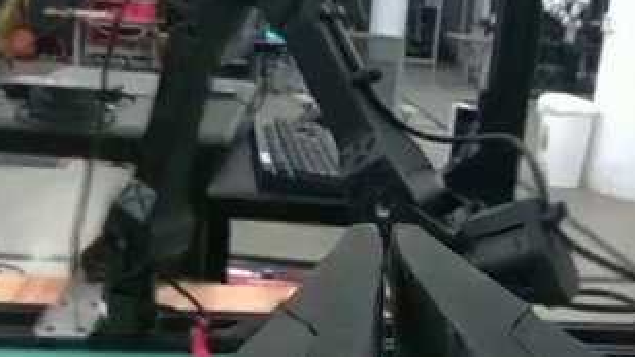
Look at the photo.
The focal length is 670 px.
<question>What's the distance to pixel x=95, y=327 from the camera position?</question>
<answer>Roughly 69.9 cm</answer>
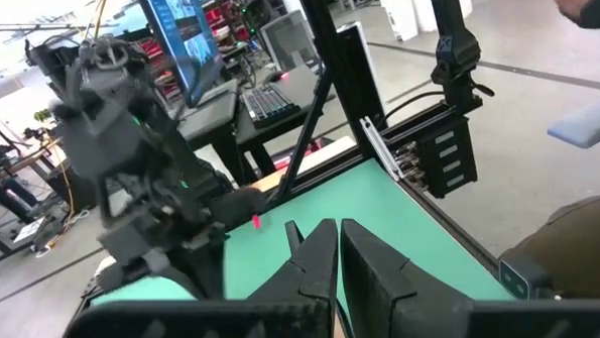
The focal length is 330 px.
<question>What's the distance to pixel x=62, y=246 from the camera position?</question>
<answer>Roughly 356.5 cm</answer>
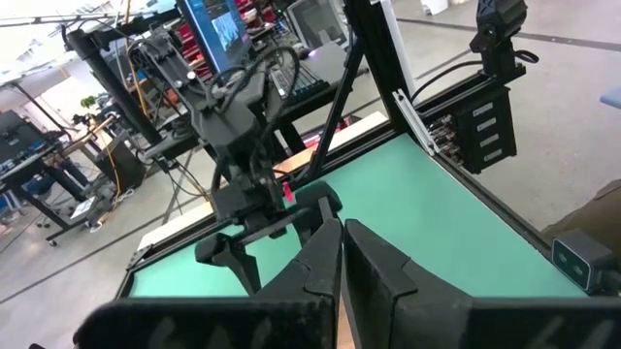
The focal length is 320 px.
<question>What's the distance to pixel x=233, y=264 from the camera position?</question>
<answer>Roughly 37.7 cm</answer>
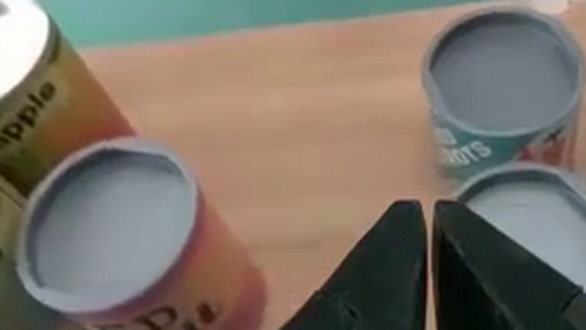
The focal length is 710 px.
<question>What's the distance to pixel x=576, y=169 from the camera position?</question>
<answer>Roughly 30.2 cm</answer>
